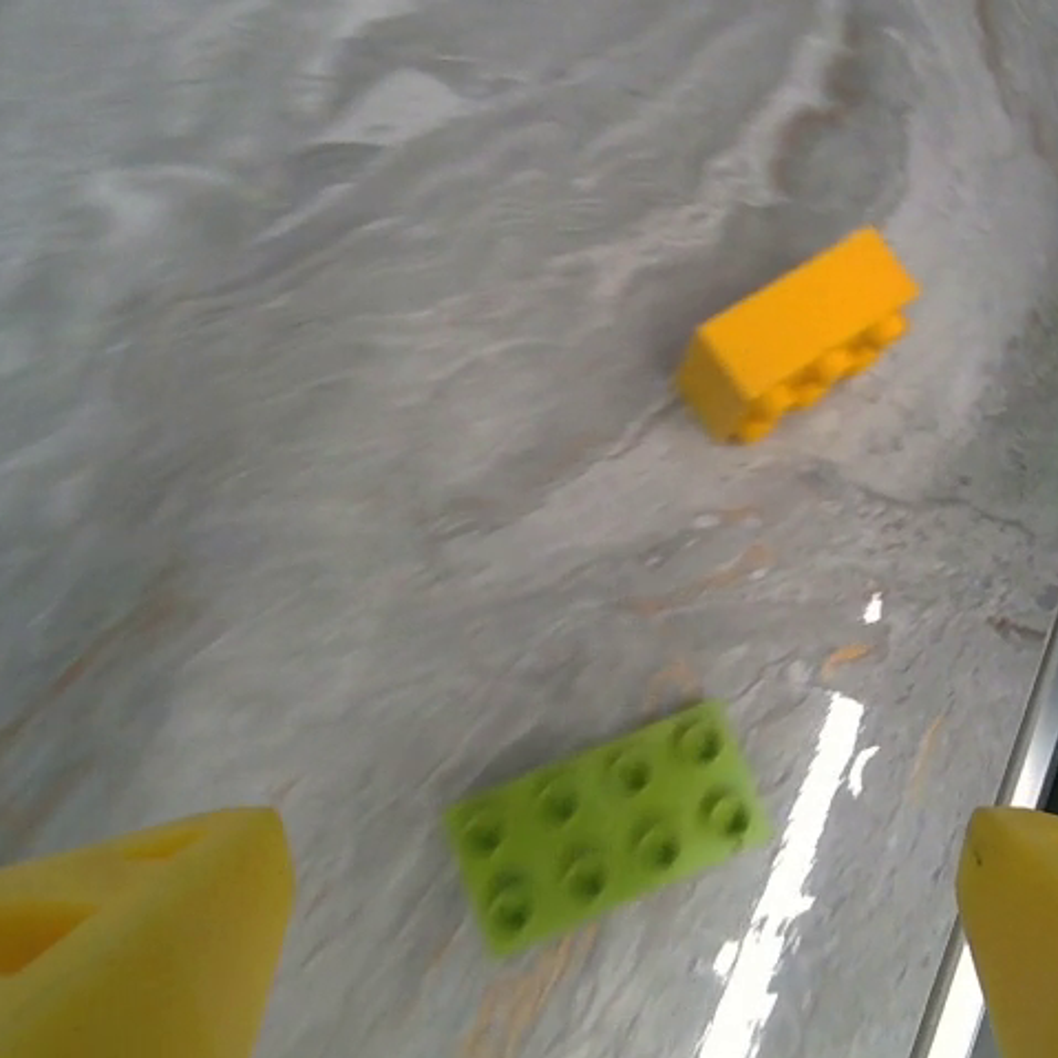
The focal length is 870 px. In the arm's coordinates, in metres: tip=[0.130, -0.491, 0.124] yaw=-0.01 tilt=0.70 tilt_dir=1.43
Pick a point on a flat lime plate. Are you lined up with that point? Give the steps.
Flat lime plate: pixel (606, 824)
Going straight down, the gripper lands at: (576, 808)
Error right in the picture ≈ 0.006 m
Error up in the picture ≈ -0.003 m
Picture right, in the arm's axes = (cos(yaw), sin(yaw)) = (cos(-0.01), sin(-0.01)) = (1.000, -0.010)
Picture up, in the arm's axes = (-sin(yaw), cos(yaw)) = (0.010, 1.000)
Move = error right · picture right + error up · picture up = 0.006 · (1.000, -0.010) + (-0.003) · (0.010, 1.000) = (0.006, -0.003) m
Target = tip + move = (0.130, -0.491) + (0.006, -0.003) = (0.136, -0.494) m
Length of the move = √(0.006² + (-0.003)²) = 0.007 m
Lined up (within 0.02 m)? 0.007 < 0.02, so yes
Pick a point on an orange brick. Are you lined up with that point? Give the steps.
Orange brick: pixel (800, 332)
Going straight down, the gripper lands at: (576, 808)
Error right in the picture ≈ 0.044 m
Error up in the picture ≈ 0.096 m
Picture right, in the arm's axes = (cos(yaw), sin(yaw)) = (cos(-0.01), sin(-0.01)) = (1.000, -0.010)
Picture up, in the arm's axes = (-sin(yaw), cos(yaw)) = (0.010, 1.000)
Move = error right · picture right + error up · picture up = 0.044 · (1.000, -0.010) + 0.096 · (0.010, 1.000) = (0.045, 0.096) m
Target = tip + move = (0.130, -0.491) + (0.045, 0.096) = (0.175, -0.395) m
Length of the move = √(0.045² + 0.096²) = 0.106 m
Lined up (within 0.02 m)? 0.106 ≥ 0.02, so no
